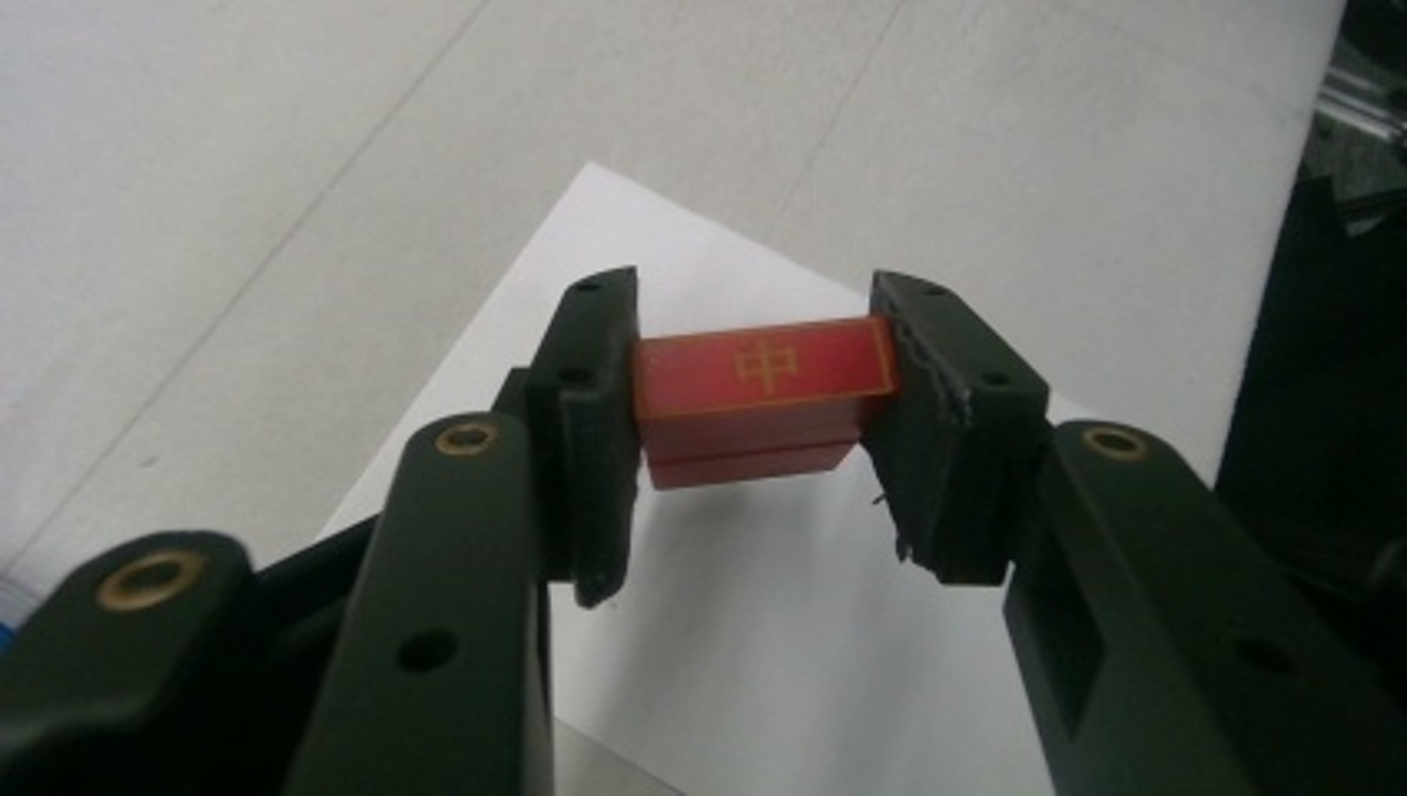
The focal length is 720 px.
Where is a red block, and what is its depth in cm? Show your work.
Pixel: (758, 399)
Opposite edges: (639, 415), (893, 390)
Size in the image = √((893 − 639)² + (415 − 390)²) = 255 px
Actual size ≈ 3.5 cm
Depth = focal length × actual size / size in the image = 720 × 3.5 / 255 = 9.9 cm
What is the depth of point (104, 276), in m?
0.150
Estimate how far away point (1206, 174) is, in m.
0.176
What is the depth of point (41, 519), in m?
0.133
